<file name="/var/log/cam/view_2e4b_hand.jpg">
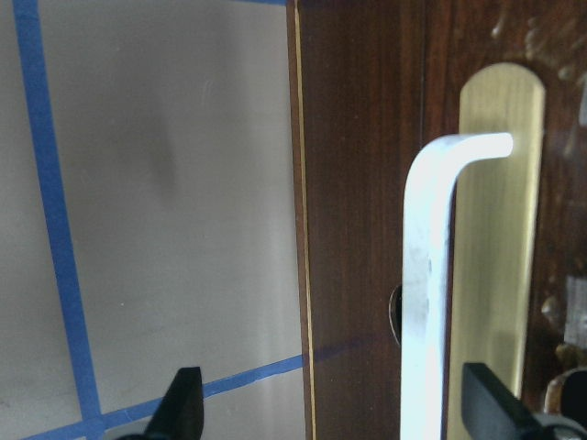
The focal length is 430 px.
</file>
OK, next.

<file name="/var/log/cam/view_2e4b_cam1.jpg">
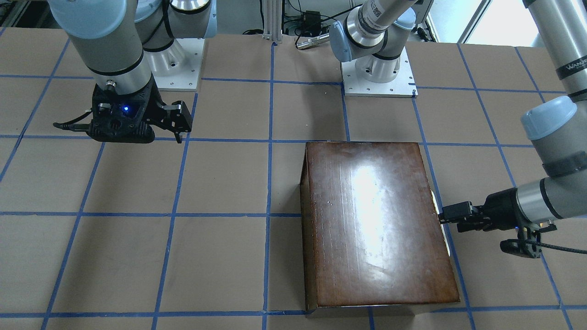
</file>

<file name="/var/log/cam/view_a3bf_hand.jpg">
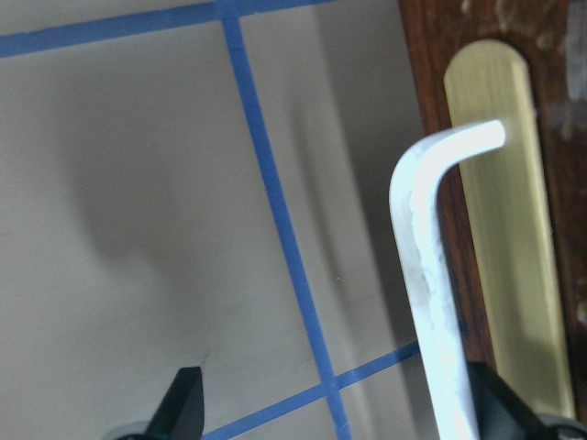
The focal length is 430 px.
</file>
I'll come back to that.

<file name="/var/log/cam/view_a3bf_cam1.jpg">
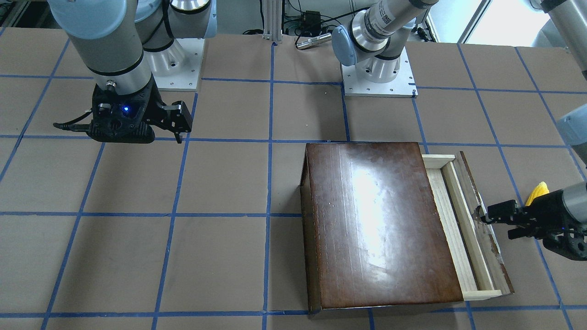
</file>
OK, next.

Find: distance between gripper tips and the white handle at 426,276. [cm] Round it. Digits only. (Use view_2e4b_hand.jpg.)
6
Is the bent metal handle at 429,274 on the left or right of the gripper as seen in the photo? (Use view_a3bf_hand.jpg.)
right
